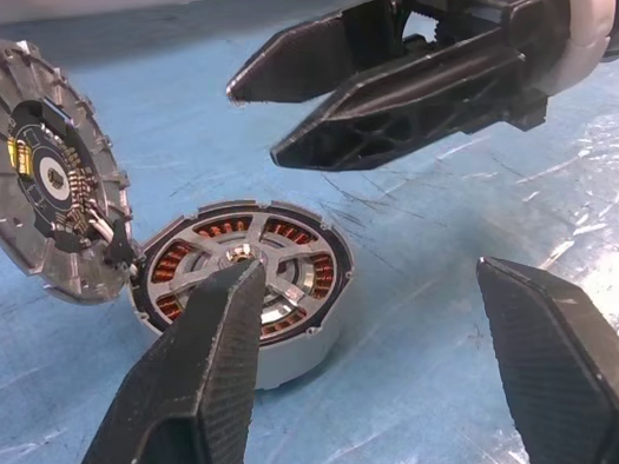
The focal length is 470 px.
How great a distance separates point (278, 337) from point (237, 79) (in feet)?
0.302

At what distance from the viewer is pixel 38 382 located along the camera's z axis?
7.47 inches

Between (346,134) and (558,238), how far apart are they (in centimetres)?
19.1

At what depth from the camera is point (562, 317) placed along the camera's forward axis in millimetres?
73

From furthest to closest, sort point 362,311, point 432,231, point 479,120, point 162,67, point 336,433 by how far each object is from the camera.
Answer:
point 162,67 → point 432,231 → point 362,311 → point 336,433 → point 479,120

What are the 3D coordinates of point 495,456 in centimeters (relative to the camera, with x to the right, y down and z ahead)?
(6.8, 8.2, 16.5)

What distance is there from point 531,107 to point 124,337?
0.188m

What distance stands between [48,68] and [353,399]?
16.4 cm

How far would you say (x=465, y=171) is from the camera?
313 millimetres

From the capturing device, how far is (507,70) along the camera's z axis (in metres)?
0.134

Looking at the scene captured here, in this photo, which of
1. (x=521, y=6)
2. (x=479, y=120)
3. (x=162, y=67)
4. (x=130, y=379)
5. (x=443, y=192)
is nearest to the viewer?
(x=130, y=379)

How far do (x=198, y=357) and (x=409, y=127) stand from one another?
0.091 m

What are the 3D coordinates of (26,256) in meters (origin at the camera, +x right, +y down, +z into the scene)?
(-0.074, 0.006, 0.122)

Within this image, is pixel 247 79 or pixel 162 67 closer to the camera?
pixel 247 79

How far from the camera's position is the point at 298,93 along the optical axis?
0.176m

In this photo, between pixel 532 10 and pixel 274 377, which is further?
pixel 274 377

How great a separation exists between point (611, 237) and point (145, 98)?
37.2 centimetres

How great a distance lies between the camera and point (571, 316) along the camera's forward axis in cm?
7.3

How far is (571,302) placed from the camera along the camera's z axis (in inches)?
3.00

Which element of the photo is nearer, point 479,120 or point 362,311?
point 479,120

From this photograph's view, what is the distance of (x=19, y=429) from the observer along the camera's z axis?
174mm

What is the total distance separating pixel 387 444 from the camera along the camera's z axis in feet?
0.555

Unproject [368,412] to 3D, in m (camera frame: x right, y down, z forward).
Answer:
(0.023, 0.070, 0.179)
